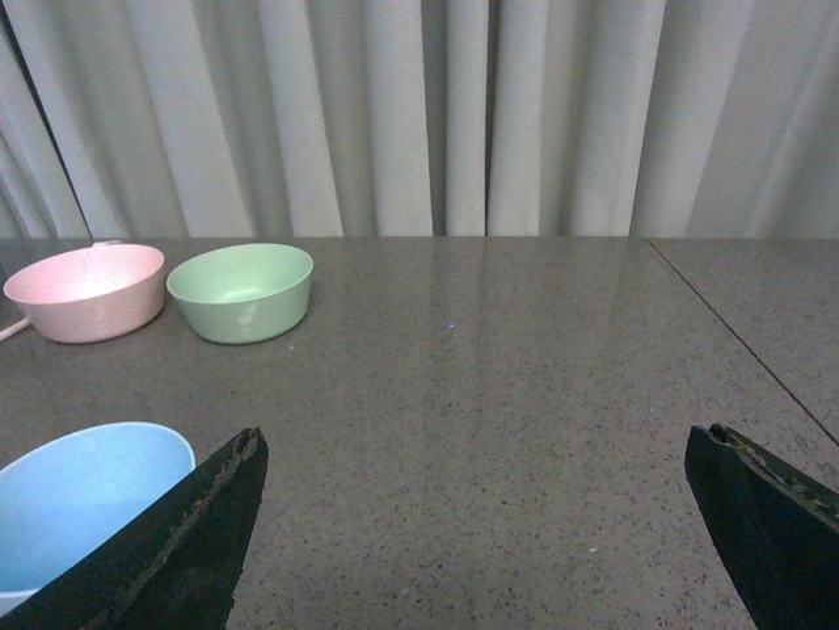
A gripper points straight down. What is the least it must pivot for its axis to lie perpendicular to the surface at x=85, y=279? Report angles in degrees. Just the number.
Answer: 62
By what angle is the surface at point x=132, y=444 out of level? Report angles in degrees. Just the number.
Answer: 78
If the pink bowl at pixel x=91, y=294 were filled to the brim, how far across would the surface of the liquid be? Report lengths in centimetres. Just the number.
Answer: 11.0
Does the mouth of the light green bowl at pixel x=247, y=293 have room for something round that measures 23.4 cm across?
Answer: no
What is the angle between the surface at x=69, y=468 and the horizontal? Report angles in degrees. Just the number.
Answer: 83
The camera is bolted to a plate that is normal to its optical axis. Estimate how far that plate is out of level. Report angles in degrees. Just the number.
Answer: 61
